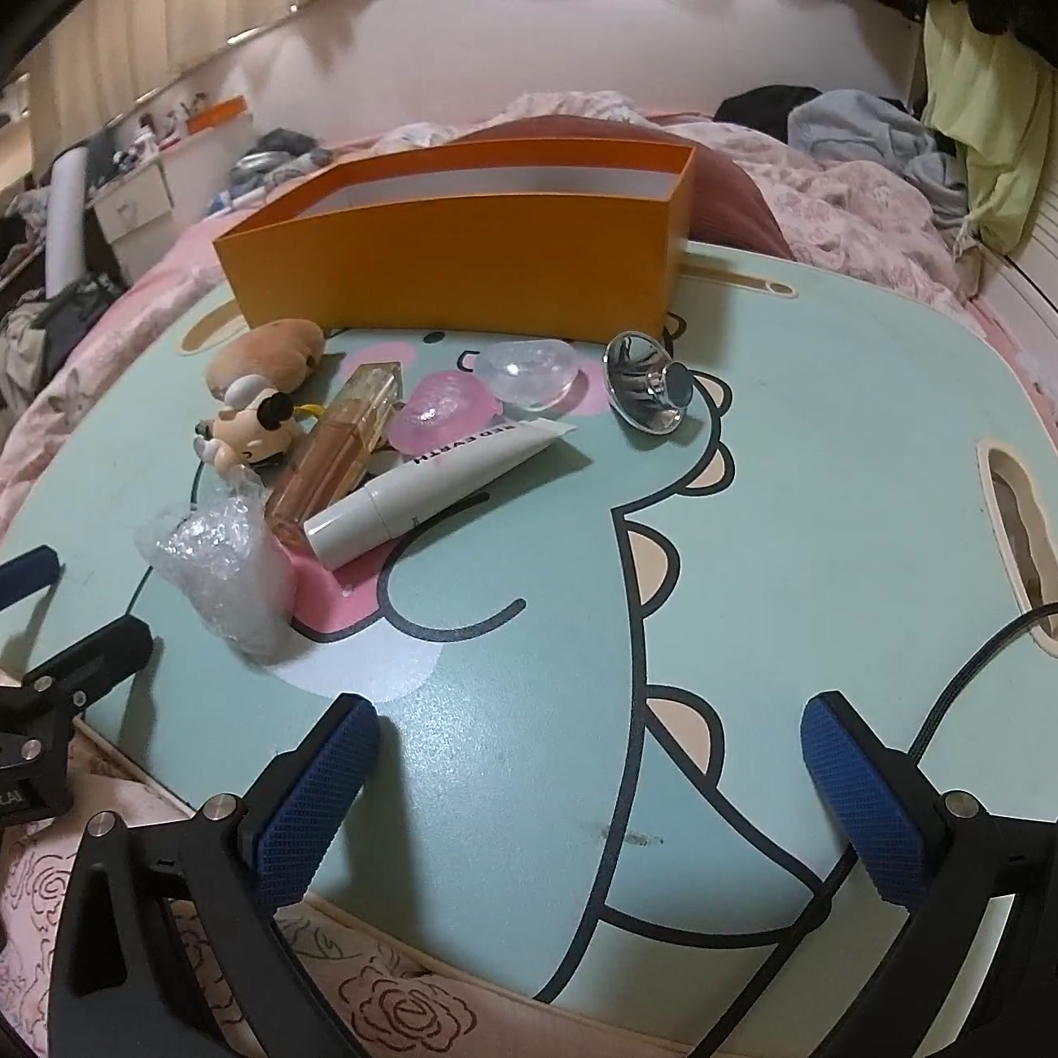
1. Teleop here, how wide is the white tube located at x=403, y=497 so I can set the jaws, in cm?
My estimate is 1.6cm.
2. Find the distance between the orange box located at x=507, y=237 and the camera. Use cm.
Somewhere near 15.8cm.
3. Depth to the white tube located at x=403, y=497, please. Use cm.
Maybe 13.1cm.
